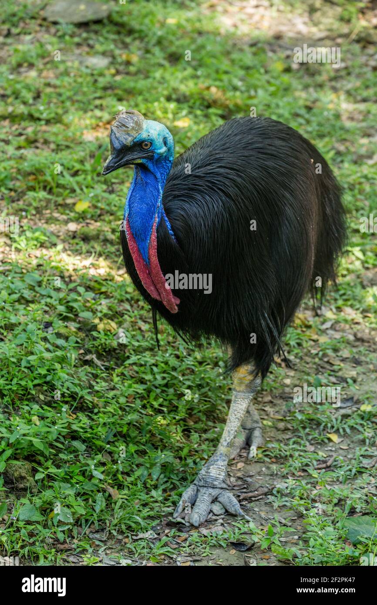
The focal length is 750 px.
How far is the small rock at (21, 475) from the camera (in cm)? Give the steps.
Endpoints: (3, 477), (33, 477)
Physical size ≈ 15.4 cm
Size in pixels = 33 - 3 = 30 px
Distance from the camera = focal length × physical size / size in pixels = 750 × 15.4 / 30 = 385.0 cm
